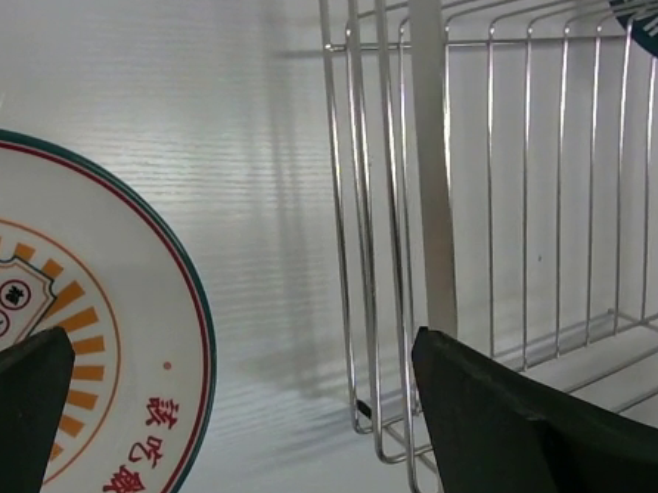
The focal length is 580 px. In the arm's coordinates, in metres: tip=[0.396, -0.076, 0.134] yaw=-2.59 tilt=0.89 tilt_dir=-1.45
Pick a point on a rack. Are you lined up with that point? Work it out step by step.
Rack: at (533, 197)
Going straight down, the gripper lands at: (128, 290)
Gap right in the picture ≈ 0.263 m
Gap up in the picture ≈ 0.044 m
Picture right, in the arm's axes = (cos(yaw), sin(yaw)) = (cos(-2.59), sin(-2.59)) = (-0.852, -0.524)
Picture up, in the arm's axes = (-sin(yaw), cos(yaw)) = (0.524, -0.852)
Move = gap right × picture right + gap up × picture up = 0.263 × (-0.852, -0.524) + 0.044 × (0.524, -0.852) = (-0.201, -0.175) m
Target = tip + move = (0.396, -0.076) + (-0.201, -0.175) = (0.195, -0.251) m
Length of the move = √((-0.201)² + (-0.175)²) = 0.267 m
Lined up (within 0.02 m)? 0.267 ≥ 0.02, so no
